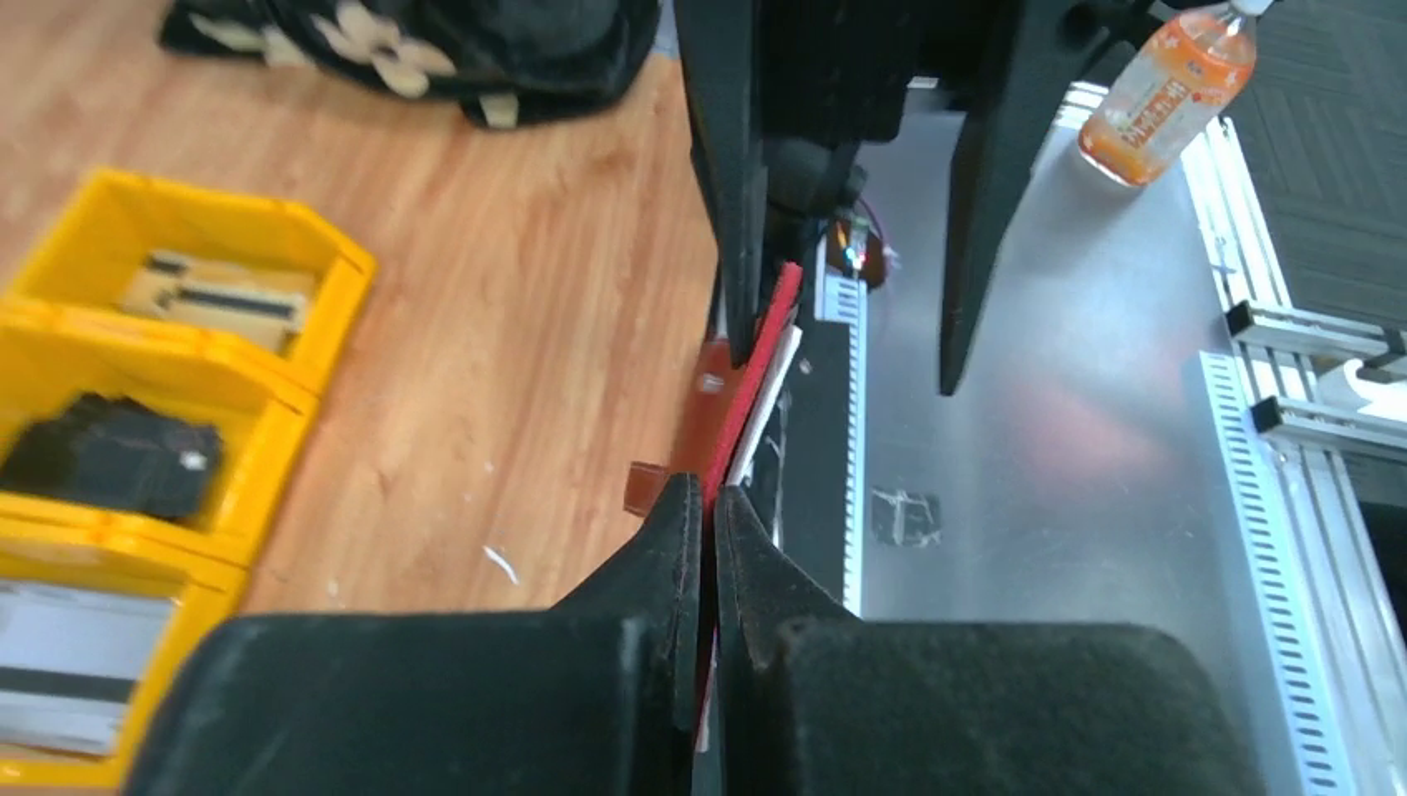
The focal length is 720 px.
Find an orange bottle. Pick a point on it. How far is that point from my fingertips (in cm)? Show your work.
Where the fingertips would meet: at (712, 494), depth ≈ 14.9 cm
Orange bottle: at (1185, 78), depth ≈ 66.4 cm
Ahead = object depth − fingertip depth = 66.4 − 14.9 = 51.5 cm
Right of the fingertips ≈ 44.0 cm
Down from the fingertips ≈ -32.5 cm
Distance = √(ahead² + right² + down²) = √(51.5² + 44.0² + (-32.5)²) = 75.1 cm
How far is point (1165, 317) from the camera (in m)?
0.701
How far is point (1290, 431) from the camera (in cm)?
64.1
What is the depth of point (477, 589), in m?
0.478
